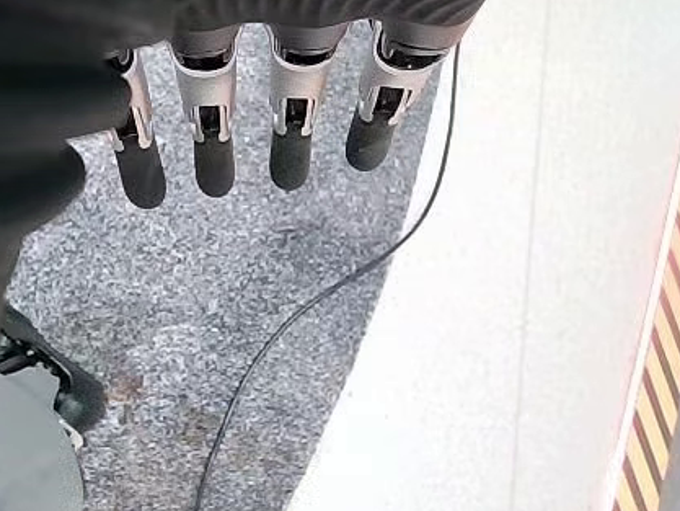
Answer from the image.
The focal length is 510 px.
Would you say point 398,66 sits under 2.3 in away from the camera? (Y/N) N
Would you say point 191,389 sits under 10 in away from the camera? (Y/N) N
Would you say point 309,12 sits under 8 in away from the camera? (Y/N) Y
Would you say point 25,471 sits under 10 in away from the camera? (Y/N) Y
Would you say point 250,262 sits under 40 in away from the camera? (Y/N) Y
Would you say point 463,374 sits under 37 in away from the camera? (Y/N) Y
